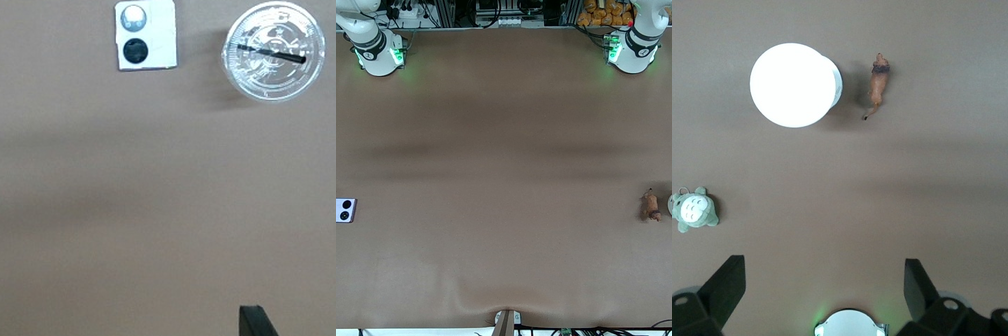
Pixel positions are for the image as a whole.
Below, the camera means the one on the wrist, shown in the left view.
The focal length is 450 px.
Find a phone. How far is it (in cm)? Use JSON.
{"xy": [146, 35], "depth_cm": 56.9}
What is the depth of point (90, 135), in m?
0.60
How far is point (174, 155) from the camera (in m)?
0.60
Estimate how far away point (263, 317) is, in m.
0.14
